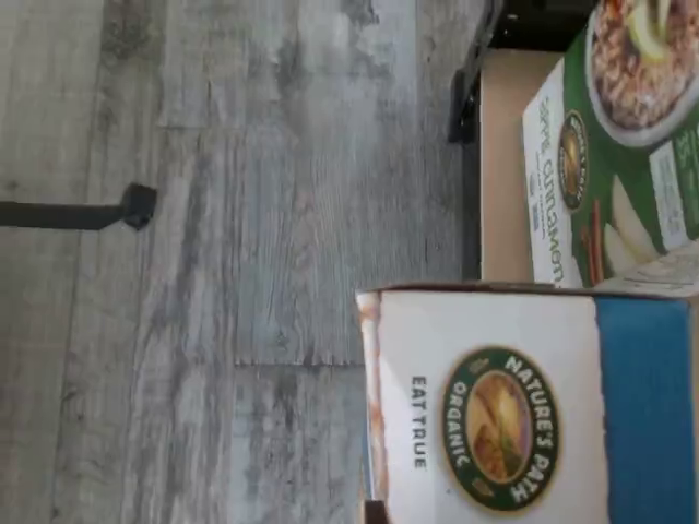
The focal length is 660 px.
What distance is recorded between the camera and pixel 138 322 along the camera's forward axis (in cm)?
46.6

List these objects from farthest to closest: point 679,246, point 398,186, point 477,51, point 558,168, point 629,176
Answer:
point 398,186 > point 477,51 > point 558,168 > point 629,176 > point 679,246

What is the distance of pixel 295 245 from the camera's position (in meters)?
0.479

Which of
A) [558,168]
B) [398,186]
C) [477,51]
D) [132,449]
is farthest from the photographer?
[398,186]

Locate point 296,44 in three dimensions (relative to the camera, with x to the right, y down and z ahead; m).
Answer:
(-0.049, -0.179, 0.515)

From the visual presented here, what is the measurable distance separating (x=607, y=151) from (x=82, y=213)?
0.368 metres

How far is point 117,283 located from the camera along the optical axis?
472 millimetres

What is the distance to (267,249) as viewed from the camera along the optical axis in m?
0.478

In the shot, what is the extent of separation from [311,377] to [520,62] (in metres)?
0.250

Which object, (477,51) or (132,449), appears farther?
(132,449)

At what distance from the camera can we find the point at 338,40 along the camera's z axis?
51.6 centimetres

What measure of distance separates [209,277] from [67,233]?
0.358 ft

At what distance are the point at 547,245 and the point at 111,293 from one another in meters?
0.302

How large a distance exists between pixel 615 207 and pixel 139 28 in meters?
0.402

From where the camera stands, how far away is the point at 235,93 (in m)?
0.505

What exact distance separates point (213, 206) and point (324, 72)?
136mm

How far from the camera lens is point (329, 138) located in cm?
49.8

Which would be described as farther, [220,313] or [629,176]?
[220,313]

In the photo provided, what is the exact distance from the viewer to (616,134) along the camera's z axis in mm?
275

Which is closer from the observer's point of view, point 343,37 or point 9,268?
point 9,268

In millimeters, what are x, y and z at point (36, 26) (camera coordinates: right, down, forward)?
(-252, -193, 518)

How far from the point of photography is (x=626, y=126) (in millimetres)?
266

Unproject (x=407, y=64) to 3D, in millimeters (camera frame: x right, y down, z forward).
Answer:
(38, -162, 512)
